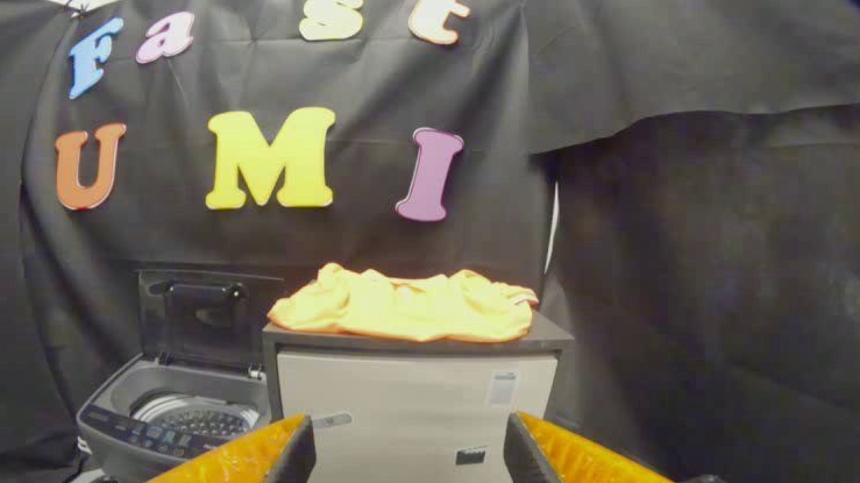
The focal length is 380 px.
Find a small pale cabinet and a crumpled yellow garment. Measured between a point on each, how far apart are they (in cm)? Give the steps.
Small pale cabinet: at (413, 467), depth ≈ 46.4 cm
Crumpled yellow garment: at (407, 306), depth ≈ 49.0 cm
Difference across the image ≈ 26.5 cm
Depth difference = 49.0 - 46.4 = 2.6 cm
Total distance = √(difference across the image² + depth difference²) = √(26.5² + 2.6²) = 26.6 cm
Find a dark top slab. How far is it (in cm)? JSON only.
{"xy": [547, 333], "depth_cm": 45.3}
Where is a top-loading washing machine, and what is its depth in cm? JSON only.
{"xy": [175, 420], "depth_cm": 59.8}
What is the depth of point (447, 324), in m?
0.441
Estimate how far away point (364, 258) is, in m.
1.039
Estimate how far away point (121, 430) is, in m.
0.430
